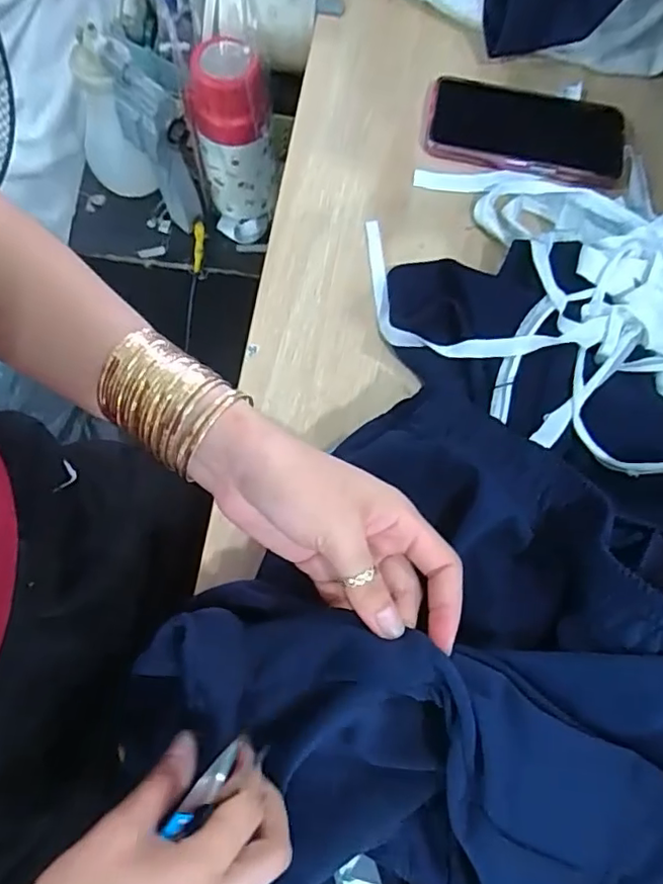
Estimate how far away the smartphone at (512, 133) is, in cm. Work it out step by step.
Edge pixels: (425, 115), (625, 150)
Real size across the line of sight ≈ 16.7 cm
Size in the image = √((625 - 425)² + (150 - 115)²) = 203 px
Focal length ≈ 580 px
Depth = focal length · real size / size in the image = 580 · 16.7 / 203 = 47.7 cm
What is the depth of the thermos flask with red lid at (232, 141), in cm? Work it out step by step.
Edge pixels: (219, 37), (246, 245)
Real size across the line of sight ≈ 28.0 cm
Size in the image = √((246 - 219)² + (245 - 37)²) = 210 px
Depth = focal length · real size / size in the image = 580 · 28.0 / 210 = 77.3 cm
